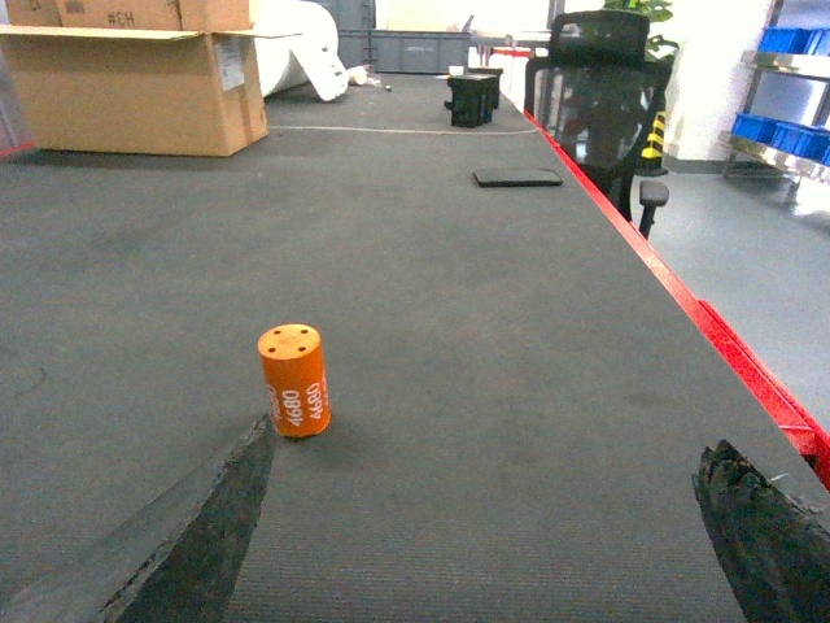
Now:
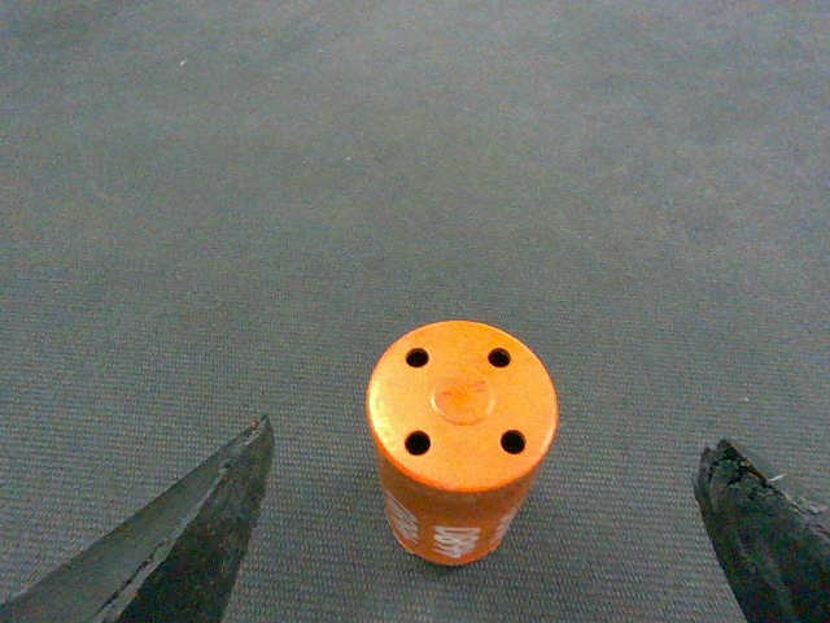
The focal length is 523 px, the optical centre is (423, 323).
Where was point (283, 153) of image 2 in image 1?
[238, 298]
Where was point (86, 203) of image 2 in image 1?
[131, 322]
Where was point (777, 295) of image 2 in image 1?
[475, 348]
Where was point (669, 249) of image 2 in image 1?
[429, 332]
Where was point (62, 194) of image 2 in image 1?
[119, 318]
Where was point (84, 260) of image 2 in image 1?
[131, 345]
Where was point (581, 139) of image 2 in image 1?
[402, 287]
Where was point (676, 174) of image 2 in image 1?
[447, 301]
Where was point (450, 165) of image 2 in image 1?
[327, 301]
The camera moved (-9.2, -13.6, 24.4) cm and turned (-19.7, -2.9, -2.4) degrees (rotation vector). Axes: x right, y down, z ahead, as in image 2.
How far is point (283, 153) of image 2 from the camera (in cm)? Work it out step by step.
Same point in image 1: (238, 298)
Lens distortion: small
With the camera's turn undone = (238, 298) rotated by (19.7, 2.9, 2.4) degrees = (259, 101)
Disparity in y = 101 - 153 = -52 px
Pixels from centre = 101 - 323 = -222 px
Depth = (focal length * move down - pixels from centre * move ahead) / disparity = (523 * (-13.6) - (-222) * 24.4) / (-52) = (-7112.8 - (-5416.8)) / (-52) = -1696 / (-52) = 32.6 cm
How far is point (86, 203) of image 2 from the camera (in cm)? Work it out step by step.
Same point in image 1: (131, 322)
Lens distortion: small
With the camera's turn undone = (131, 322) rotated by (19.7, 2.9, 2.4) degrees = (151, 125)
Disparity in y = 125 - 203 = -78 px
Pixels from centre = 125 - 323 = -198 px
Depth = (focal length * move down - pixels from centre * move ahead) / disparity = (523 * (-13.6) - (-198) * 24.4) / (-78) = (-7112.8 - (-4831.2)) / (-78) = -2281.6 / (-78) = 29.3 cm
